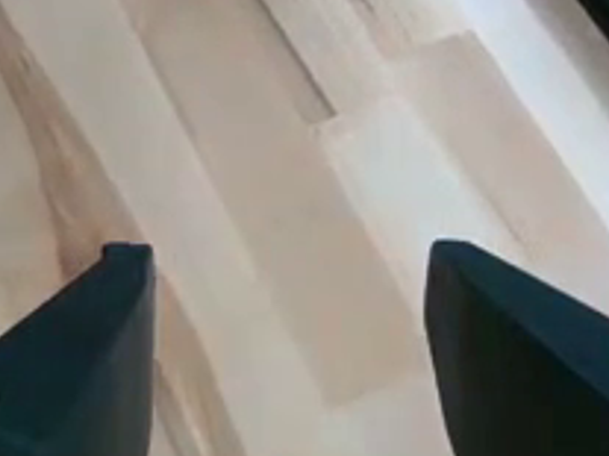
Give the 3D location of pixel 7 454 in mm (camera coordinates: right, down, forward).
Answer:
(-19, 14, 61)

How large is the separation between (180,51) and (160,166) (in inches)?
2.00

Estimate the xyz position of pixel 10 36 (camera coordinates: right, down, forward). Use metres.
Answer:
(-0.112, -0.073, 0.353)

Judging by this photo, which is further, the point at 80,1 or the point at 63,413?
the point at 80,1

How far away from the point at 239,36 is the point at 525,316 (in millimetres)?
298

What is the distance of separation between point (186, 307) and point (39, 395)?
258 mm

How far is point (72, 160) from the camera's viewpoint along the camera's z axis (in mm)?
338

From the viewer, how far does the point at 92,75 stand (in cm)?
35.4

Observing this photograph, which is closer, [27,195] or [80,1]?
[27,195]

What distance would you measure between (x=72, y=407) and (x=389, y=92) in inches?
12.59

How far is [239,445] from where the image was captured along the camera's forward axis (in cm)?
31.2

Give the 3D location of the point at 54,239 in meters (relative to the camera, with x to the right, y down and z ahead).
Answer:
(-0.086, 0.004, 0.326)

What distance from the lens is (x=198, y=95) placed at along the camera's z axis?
0.359 m

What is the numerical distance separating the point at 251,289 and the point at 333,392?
4.4 cm

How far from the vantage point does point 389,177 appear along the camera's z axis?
14.25 inches

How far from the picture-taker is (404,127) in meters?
0.372

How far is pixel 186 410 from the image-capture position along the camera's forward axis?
0.313 m

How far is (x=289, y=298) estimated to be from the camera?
33.5 cm

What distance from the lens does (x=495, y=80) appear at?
389 mm

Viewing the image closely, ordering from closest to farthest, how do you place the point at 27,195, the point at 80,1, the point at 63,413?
the point at 63,413 → the point at 27,195 → the point at 80,1

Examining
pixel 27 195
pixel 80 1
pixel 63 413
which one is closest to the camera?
pixel 63 413

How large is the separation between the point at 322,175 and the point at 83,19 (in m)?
0.110
